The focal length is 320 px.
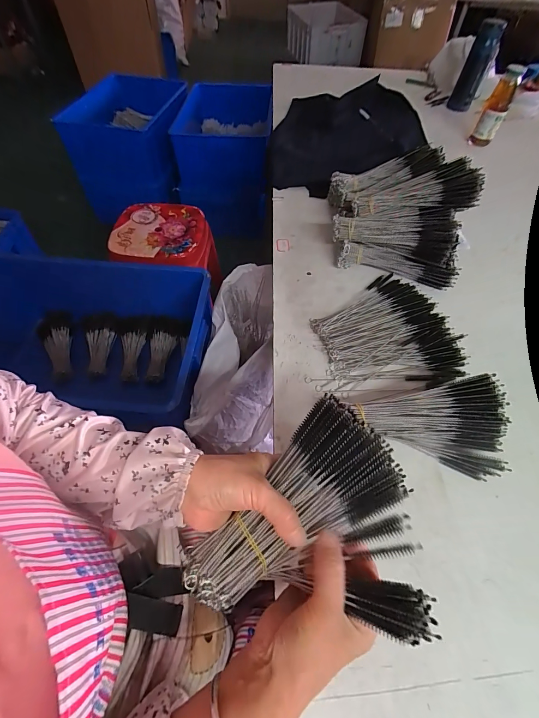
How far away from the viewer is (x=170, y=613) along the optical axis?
30.9cm

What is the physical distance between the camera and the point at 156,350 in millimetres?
929

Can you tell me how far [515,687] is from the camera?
29.2 cm

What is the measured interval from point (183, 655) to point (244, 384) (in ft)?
1.432

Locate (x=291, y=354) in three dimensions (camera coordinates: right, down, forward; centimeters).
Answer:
(3.3, -0.7, 49.0)

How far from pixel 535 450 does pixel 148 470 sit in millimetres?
461

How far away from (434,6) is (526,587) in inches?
99.90

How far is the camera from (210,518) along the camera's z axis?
0.261 meters

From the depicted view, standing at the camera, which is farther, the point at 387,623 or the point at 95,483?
the point at 95,483

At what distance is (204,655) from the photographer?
1.088 feet

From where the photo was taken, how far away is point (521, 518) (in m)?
0.372

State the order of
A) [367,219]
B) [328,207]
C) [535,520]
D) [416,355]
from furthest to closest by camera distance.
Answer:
1. [328,207]
2. [367,219]
3. [416,355]
4. [535,520]

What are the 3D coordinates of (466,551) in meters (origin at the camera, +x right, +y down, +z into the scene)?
(0.215, 0.210, 0.355)

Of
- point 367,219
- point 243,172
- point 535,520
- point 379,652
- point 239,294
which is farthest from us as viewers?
point 243,172

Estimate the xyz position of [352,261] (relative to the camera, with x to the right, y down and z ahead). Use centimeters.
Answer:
(15.1, -17.8, 58.5)

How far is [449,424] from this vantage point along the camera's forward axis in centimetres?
39.5

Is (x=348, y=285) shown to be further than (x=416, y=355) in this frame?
Yes

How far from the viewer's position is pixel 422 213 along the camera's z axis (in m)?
0.550

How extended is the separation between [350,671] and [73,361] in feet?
3.095

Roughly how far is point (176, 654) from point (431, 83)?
1.601 m

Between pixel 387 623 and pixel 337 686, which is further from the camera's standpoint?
pixel 337 686

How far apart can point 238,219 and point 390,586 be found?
1.683m

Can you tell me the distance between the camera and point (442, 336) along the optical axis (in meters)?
0.484
